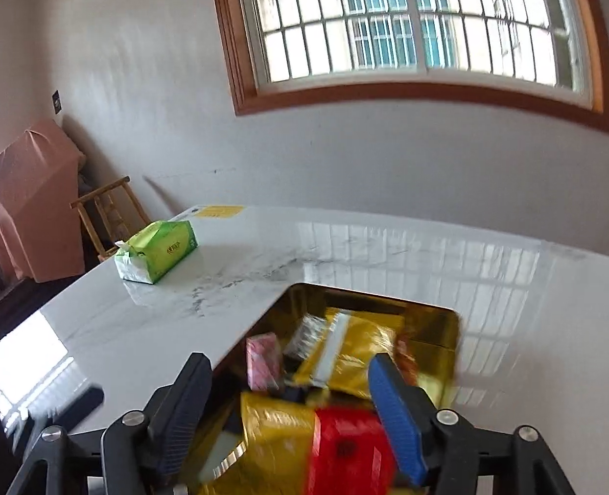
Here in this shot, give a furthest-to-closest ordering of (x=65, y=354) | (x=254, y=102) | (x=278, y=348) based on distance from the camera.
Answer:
1. (x=254, y=102)
2. (x=65, y=354)
3. (x=278, y=348)

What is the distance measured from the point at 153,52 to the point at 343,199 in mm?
1227

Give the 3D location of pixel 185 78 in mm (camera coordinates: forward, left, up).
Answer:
(1186, 544, 818)

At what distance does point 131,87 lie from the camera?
1.318 meters

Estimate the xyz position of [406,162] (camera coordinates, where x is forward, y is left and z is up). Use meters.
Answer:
(1.010, -0.364, 0.310)

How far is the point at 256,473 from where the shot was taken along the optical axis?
14.9cm

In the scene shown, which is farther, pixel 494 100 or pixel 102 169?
pixel 102 169

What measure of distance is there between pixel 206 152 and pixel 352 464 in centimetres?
142.3

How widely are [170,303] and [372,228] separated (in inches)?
14.00

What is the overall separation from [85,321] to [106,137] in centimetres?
175.4

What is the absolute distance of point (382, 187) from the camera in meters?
1.093

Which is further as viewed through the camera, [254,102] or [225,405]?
[254,102]

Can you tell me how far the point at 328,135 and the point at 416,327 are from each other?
959mm

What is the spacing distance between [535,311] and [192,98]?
1.462 m

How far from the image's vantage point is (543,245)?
0.409 metres

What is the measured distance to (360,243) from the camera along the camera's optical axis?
483 millimetres

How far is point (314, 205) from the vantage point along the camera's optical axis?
1.246 m

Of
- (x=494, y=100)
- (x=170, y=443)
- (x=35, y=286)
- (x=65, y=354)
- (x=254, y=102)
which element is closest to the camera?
(x=170, y=443)

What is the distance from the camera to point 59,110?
1.659m

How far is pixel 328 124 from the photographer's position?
3.484ft

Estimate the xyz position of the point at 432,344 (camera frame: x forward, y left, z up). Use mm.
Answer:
(264, -126, -92)

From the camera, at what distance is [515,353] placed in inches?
9.42

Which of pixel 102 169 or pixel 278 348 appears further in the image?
pixel 102 169
